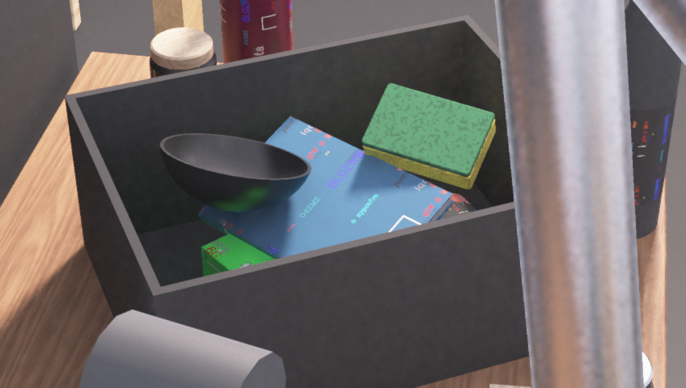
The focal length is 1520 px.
Depth check: which is nearer the camera, the surface at <87, 87> or the surface at <505, 194>? Answer in a sentence.
Answer:
I'd say the surface at <505, 194>.
How far is the bowl at <235, 162> from where the picture was taken? Round it. Answer in a sentence.
Answer:
It's roughly 139 cm from the lens.
does the sponge at <429, 136> exceed 60 cm in distance from the camera
Answer:
Yes
The surface at <273, 348> to the sponge at <429, 136>, how far? Round it. Answer in a sentence.
Answer:
It comes to 26 cm.
The surface at <273, 348> vs the surface at <170, 213>, which is nearer the lens? Answer in a sentence.
Answer:
The closer one is the surface at <273, 348>.
Let me know how far beyond the surface at <587, 96> the surface at <638, 214> sits along the viewing direction. Round it. Answer in a sentence.
Answer:
The surface at <638, 214> is farther by 62 cm.
